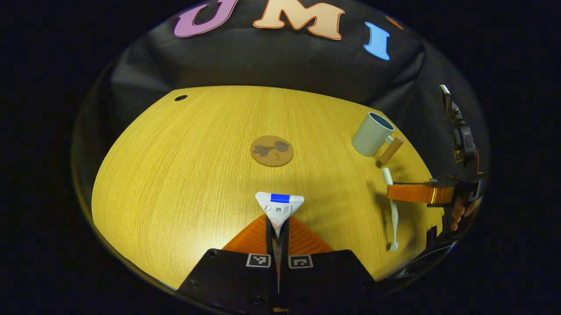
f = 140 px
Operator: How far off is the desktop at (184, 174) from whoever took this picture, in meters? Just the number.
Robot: 0.196
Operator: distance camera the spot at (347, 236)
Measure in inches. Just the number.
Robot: 6.6
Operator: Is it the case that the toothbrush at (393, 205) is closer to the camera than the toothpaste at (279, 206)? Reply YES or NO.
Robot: NO
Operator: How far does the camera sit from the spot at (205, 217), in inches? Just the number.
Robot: 6.3
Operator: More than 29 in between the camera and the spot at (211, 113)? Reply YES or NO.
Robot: NO
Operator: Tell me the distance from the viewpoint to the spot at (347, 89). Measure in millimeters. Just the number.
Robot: 506
